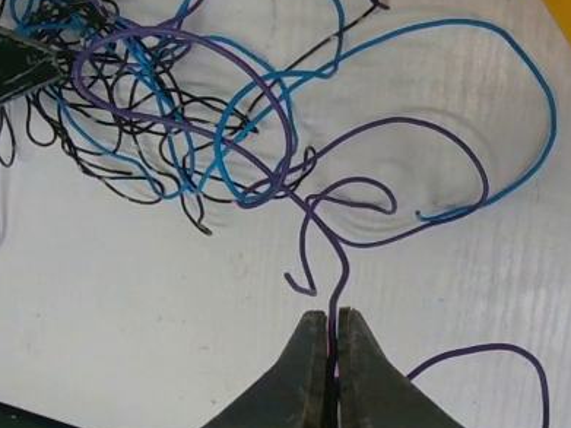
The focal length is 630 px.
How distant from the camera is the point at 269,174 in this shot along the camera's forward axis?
10.61 inches

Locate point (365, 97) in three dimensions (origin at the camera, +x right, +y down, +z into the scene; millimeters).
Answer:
(31, -46, 245)

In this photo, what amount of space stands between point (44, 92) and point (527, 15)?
0.714 feet

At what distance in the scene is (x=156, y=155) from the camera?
29.0 centimetres

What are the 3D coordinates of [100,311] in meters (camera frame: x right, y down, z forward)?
(-0.095, 0.050, 0.327)

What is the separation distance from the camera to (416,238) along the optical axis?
0.250m

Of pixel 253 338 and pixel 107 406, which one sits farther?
pixel 107 406

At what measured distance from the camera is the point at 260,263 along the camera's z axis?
282 millimetres

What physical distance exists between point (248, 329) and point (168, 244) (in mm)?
55

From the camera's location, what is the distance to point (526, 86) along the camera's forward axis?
0.220 meters

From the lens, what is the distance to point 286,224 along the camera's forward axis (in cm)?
27.2

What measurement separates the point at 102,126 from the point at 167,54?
0.161 feet

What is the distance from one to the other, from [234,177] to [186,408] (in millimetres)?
127

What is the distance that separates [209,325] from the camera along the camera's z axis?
302mm

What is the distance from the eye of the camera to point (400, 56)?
0.773 ft

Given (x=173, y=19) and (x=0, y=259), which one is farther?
(x=0, y=259)

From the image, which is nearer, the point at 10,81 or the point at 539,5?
the point at 539,5
